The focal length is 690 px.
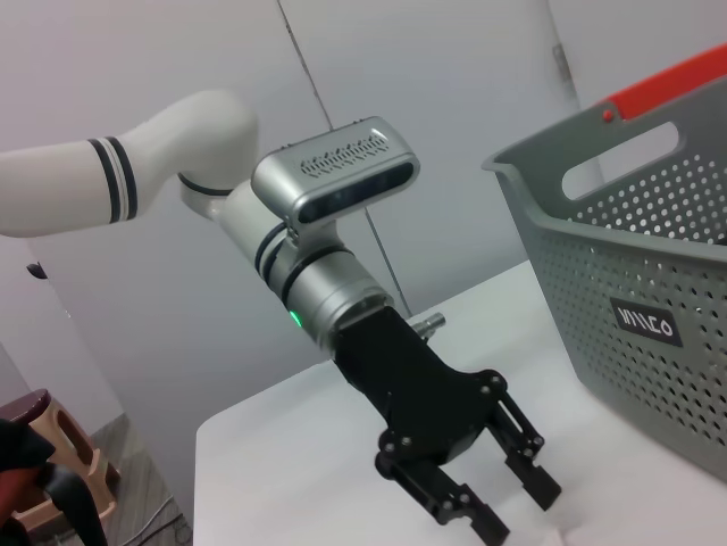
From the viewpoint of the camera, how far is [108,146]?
0.511 metres

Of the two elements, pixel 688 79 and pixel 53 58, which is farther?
pixel 53 58

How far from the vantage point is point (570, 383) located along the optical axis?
557mm

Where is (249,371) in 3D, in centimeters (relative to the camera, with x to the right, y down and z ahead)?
(-16.9, 13.2, 96.3)

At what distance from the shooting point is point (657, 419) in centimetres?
42.7

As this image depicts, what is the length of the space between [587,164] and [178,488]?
733 mm

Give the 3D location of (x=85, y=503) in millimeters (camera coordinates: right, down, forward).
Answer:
(-438, 349, 1071)

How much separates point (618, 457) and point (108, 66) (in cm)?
73.0

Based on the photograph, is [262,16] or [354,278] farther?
[262,16]

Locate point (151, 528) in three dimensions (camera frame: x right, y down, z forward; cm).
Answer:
(-67.7, 77.9, 215.1)

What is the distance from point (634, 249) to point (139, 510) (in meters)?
2.285

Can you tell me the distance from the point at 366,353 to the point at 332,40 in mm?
578

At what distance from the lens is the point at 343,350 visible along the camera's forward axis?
0.427 m

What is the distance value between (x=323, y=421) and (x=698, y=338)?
16.15 inches

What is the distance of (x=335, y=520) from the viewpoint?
51.7 centimetres

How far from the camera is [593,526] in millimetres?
403

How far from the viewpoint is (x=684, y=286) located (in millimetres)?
335

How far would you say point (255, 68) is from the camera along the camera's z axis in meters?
0.875

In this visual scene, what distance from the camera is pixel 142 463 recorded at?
104.53 inches

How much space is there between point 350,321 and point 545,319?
31.6 centimetres

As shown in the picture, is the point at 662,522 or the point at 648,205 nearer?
the point at 662,522

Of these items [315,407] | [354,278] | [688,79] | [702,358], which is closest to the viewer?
[702,358]

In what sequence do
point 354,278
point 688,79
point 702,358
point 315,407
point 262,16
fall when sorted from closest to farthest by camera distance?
point 702,358 → point 354,278 → point 688,79 → point 315,407 → point 262,16
